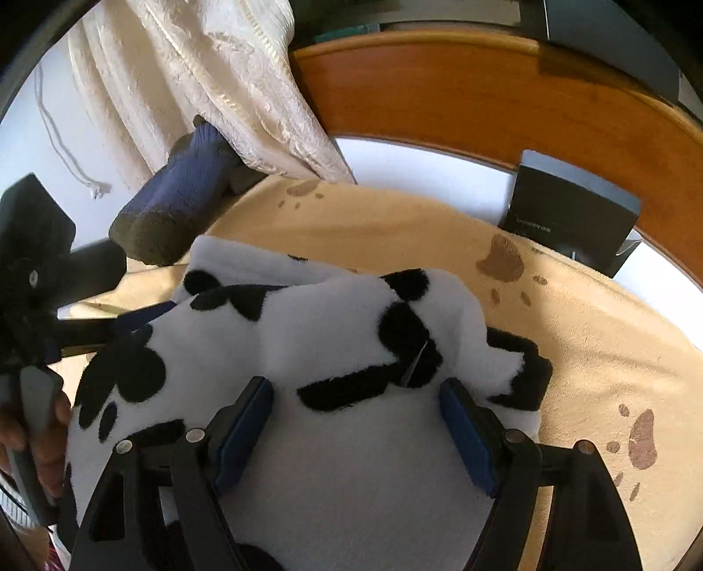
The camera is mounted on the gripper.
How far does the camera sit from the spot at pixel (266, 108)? 240 millimetres from the camera.
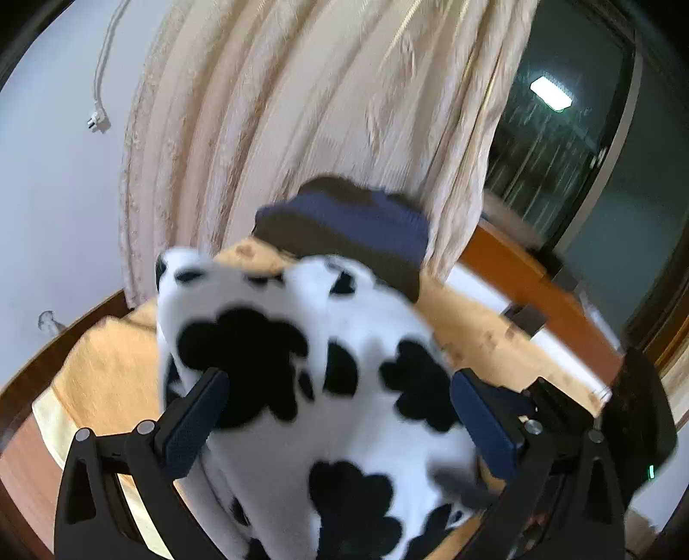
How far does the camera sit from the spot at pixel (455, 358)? 386 millimetres from the camera.
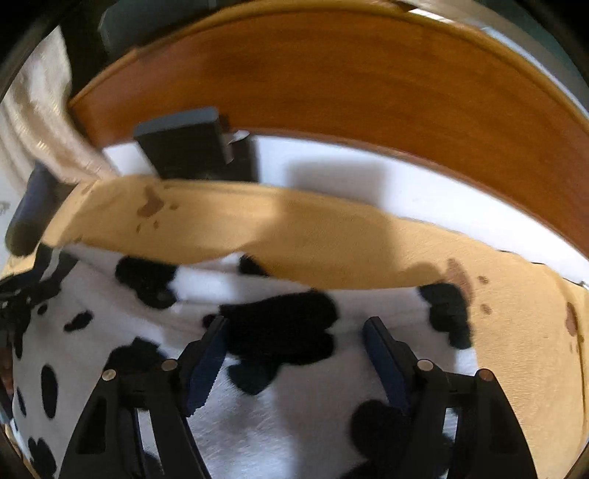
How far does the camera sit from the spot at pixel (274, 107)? 154 millimetres from the camera.
